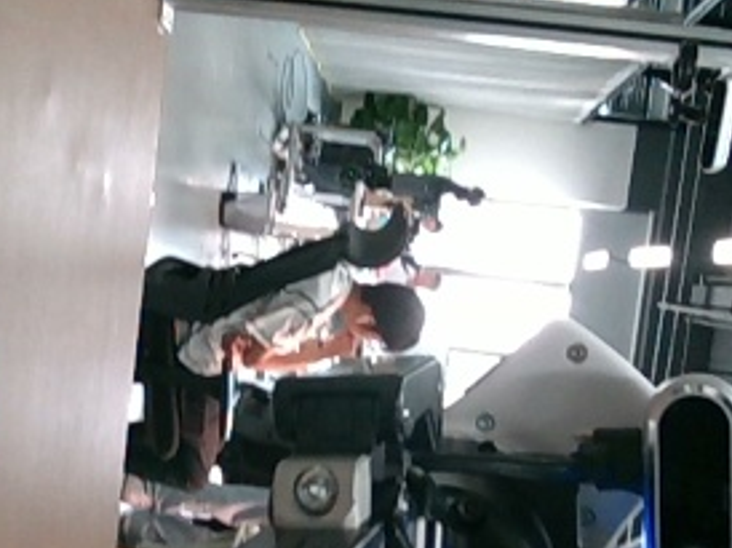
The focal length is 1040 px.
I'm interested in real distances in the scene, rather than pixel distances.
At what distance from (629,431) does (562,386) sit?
4.5cm

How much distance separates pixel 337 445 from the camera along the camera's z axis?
28.7 centimetres

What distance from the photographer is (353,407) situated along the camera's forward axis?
0.970 feet

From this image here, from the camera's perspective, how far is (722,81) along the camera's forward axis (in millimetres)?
1346

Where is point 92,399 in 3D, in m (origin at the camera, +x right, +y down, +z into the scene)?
(-0.348, 0.160, 1.289)

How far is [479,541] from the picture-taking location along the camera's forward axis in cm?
32.8

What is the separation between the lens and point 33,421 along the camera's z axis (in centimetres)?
108.3

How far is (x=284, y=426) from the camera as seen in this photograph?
29.7 centimetres

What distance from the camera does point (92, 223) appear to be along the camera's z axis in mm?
1223

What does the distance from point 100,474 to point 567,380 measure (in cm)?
109.1

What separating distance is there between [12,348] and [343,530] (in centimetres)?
81.2

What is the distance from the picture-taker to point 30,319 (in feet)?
3.438

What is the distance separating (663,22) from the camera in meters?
1.332

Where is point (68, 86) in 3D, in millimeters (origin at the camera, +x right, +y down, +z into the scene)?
(-313, -193, 1098)

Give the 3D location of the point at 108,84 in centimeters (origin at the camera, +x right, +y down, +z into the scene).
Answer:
(-30.3, -21.9, 123.1)
